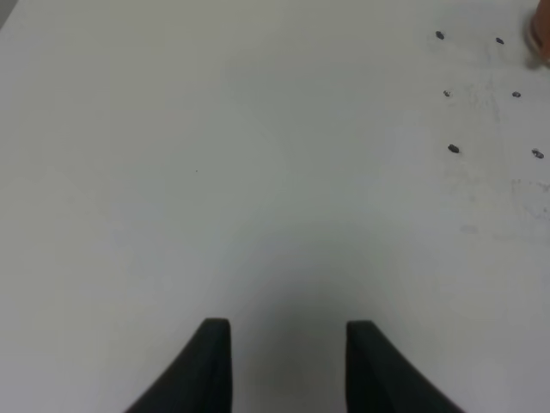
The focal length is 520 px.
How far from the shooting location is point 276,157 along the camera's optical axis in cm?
43.7

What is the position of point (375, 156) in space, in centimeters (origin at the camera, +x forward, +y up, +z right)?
(45.2, 4.1, 8.8)

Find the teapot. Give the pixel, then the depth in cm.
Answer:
(541, 35), 49.7 cm

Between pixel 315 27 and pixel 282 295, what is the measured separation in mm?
304

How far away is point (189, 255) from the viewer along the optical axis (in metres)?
0.384

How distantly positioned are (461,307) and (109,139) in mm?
300

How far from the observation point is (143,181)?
1.353 ft

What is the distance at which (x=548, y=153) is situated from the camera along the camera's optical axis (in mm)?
469

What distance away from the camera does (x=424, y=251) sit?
0.401 meters

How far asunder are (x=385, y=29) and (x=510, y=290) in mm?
301

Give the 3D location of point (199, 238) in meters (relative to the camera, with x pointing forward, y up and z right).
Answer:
(0.393, -0.027, -0.055)

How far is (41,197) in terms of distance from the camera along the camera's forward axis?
392 mm

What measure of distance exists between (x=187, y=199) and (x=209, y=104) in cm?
9.9

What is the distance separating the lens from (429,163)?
45.2cm

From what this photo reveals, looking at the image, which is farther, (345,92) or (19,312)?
(345,92)

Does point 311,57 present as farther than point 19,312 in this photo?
Yes

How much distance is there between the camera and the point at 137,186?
0.410 metres
